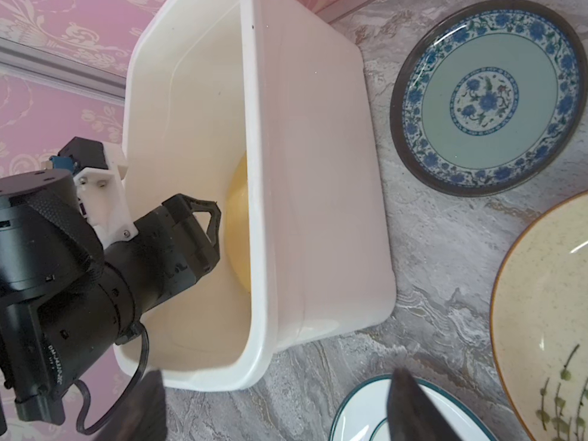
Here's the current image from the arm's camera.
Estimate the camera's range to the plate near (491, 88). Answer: About 33.0 centimetres.
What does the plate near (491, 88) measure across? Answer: About 14.6 centimetres.
